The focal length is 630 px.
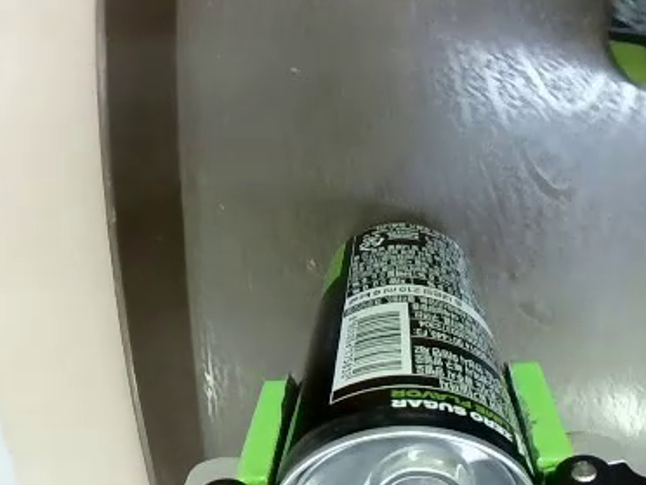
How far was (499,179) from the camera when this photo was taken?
21.3 cm

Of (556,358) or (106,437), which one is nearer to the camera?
(556,358)

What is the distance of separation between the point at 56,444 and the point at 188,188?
157 millimetres

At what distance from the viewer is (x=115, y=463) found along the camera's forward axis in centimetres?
28.2

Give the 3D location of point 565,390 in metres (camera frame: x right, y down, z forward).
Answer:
(0.100, 0.063, 0.244)

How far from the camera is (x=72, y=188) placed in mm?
230

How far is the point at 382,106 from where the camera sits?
0.21 m

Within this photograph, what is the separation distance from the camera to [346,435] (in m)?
0.10

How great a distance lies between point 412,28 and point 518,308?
0.366 ft

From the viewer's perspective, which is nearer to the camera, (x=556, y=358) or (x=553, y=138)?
(x=553, y=138)

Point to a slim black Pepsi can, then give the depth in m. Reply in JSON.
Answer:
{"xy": [405, 379], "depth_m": 0.114}

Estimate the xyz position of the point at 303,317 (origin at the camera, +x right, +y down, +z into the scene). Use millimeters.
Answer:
(-8, 29, 240)

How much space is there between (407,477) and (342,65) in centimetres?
14.0

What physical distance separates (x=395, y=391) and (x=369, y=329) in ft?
0.09

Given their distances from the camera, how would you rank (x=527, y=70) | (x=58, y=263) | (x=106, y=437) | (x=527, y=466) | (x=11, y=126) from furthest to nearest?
1. (x=106, y=437)
2. (x=58, y=263)
3. (x=11, y=126)
4. (x=527, y=70)
5. (x=527, y=466)

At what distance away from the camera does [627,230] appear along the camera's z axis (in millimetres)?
216

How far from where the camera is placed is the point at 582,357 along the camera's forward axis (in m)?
0.24

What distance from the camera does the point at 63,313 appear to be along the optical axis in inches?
9.92
